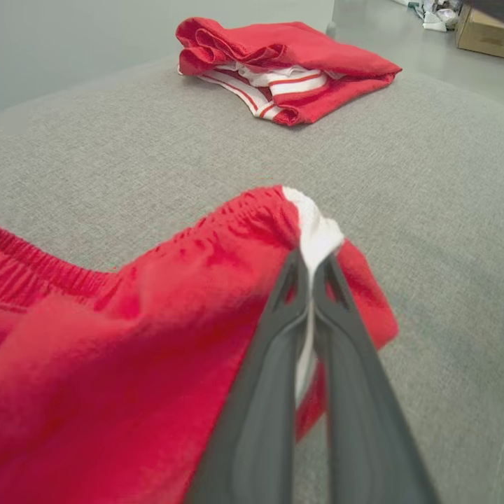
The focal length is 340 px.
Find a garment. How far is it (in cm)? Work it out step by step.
Pixel: (297, 74)
Opposite edges: (178, 27), (349, 99)
Apparent size = sqrt((349 - 178)^2 + (99 - 27)^2) = 186 px
Real size: about 19.5 cm
Distance = focal length * real size / apparent size = 340 * 19.5 / 186 = 35.6 cm
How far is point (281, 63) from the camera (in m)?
0.335
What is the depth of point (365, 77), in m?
0.403
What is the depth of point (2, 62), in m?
0.504
